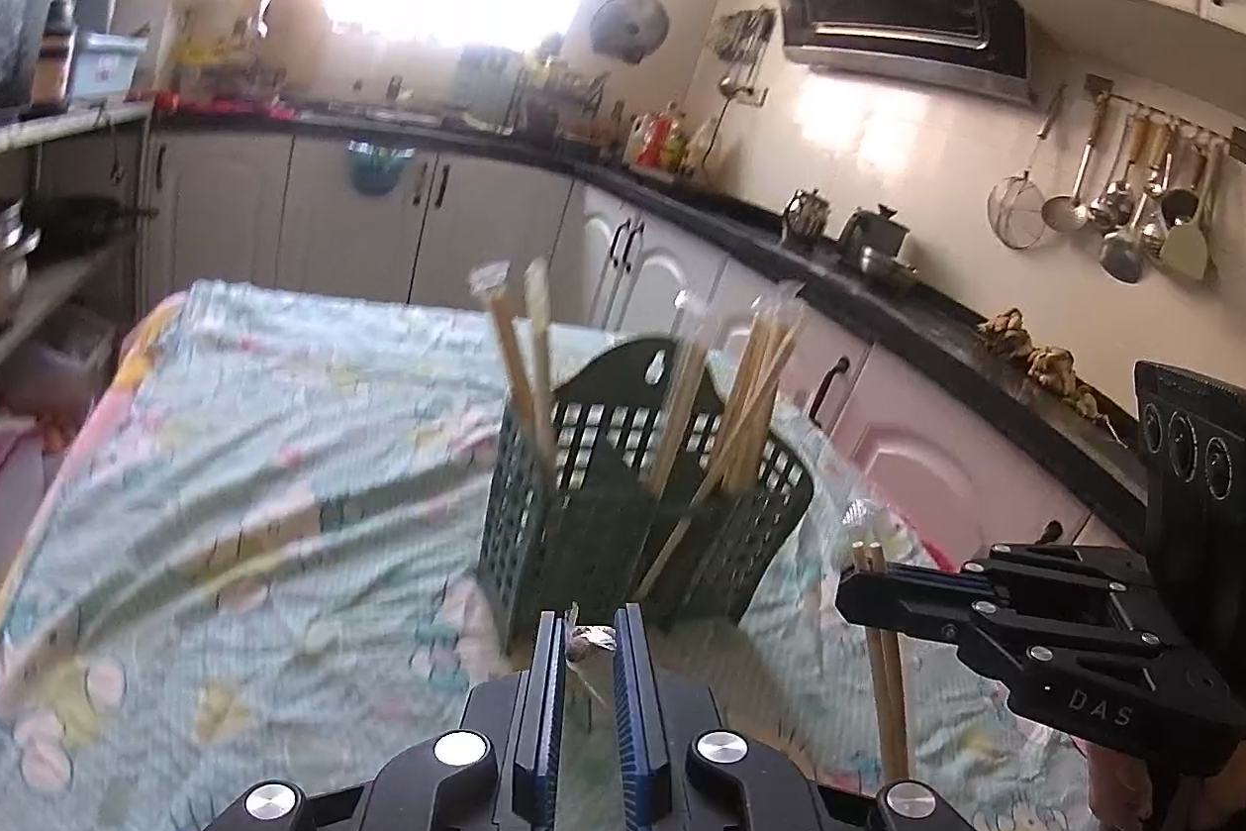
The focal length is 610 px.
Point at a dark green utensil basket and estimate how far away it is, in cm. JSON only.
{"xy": [572, 539], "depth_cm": 30.0}
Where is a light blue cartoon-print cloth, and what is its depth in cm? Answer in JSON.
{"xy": [242, 592], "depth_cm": 30.1}
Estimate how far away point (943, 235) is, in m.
1.13
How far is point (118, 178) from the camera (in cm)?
106.8
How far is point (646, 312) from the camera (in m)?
1.31
